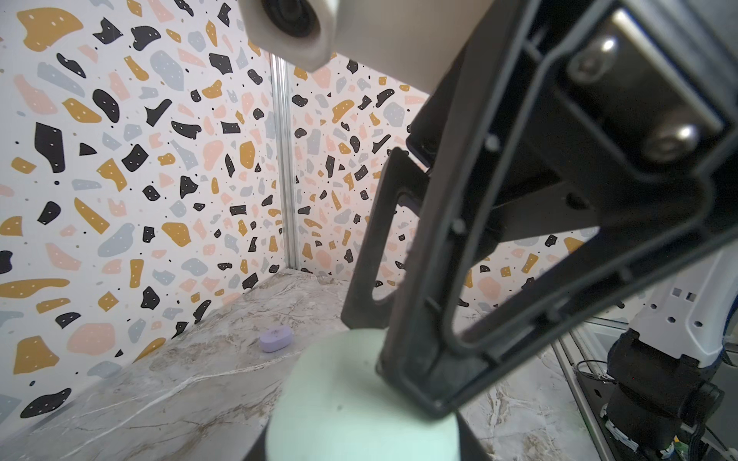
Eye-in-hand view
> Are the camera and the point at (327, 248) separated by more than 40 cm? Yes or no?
Yes
